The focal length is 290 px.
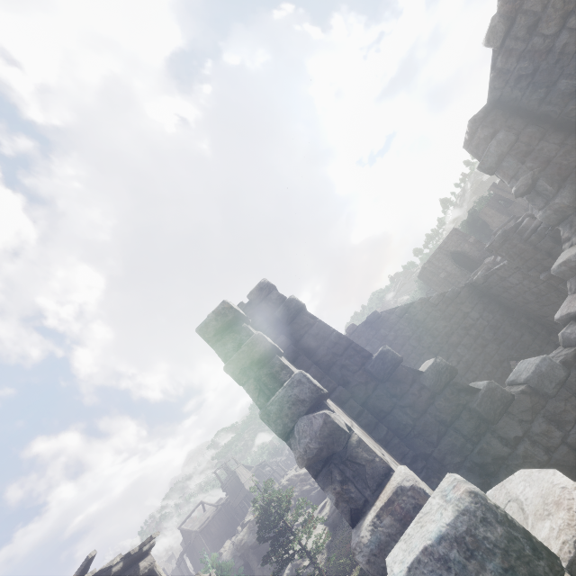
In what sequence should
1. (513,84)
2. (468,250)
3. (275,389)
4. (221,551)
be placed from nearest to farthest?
(275,389) < (513,84) < (468,250) < (221,551)

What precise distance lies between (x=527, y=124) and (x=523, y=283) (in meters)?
7.52

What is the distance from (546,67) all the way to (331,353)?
26.7 feet

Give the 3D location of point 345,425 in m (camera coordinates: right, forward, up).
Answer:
(0.64, 3.20, -1.53)

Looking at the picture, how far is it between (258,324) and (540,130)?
8.61m

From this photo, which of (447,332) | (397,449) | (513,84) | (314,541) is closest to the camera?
(397,449)

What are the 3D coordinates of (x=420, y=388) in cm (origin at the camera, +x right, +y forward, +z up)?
(268, 580, -202)

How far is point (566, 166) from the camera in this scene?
269 inches

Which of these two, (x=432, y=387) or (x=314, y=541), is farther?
(x=314, y=541)

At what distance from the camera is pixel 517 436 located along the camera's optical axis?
5.19 metres

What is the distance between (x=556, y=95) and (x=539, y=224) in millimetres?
4645

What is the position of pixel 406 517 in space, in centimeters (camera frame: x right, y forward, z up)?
(92, 223, -178)

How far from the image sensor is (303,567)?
1928 centimetres

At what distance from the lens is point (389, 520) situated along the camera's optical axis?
7.38ft

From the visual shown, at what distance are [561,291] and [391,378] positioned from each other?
10.2m

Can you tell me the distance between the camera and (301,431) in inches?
122

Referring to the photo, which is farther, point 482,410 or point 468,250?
point 468,250

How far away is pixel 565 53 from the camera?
20.3ft

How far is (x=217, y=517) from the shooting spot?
1901 inches

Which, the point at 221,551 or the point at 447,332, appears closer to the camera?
the point at 447,332

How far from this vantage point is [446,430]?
5.45 metres

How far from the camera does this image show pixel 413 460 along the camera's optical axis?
5.17m

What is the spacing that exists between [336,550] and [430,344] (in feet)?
77.9
